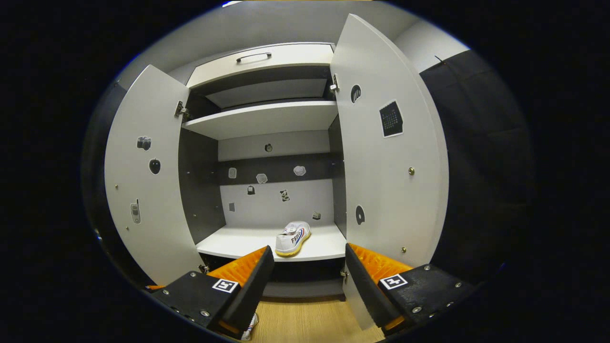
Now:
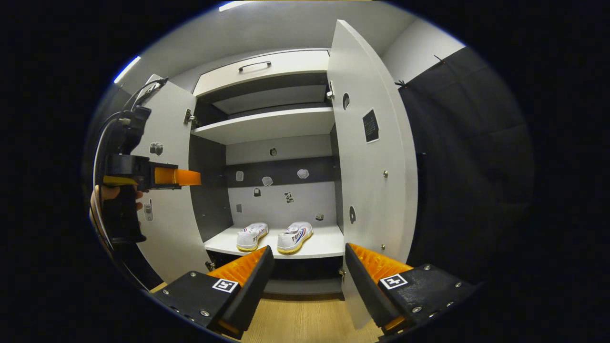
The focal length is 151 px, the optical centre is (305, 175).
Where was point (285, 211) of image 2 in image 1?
[281, 210]
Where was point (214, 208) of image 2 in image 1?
[205, 208]
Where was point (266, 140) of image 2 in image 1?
[261, 135]
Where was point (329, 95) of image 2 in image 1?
[332, 88]
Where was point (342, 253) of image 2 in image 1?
[343, 254]
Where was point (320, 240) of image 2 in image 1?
[319, 241]
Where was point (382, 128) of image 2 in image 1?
[408, 122]
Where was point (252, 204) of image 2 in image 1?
[245, 202]
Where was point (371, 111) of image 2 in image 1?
[393, 103]
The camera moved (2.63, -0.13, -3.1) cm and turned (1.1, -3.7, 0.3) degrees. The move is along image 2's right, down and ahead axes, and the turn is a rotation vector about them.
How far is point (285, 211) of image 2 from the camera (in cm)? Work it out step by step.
Match in image 1: (281, 210)
Lens distortion: too large to triangulate
Estimated depth ≈ 65.3 cm
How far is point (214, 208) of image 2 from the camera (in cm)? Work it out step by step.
Match in image 1: (205, 208)
Lens distortion: too large to triangulate
Estimated depth ≈ 52.7 cm
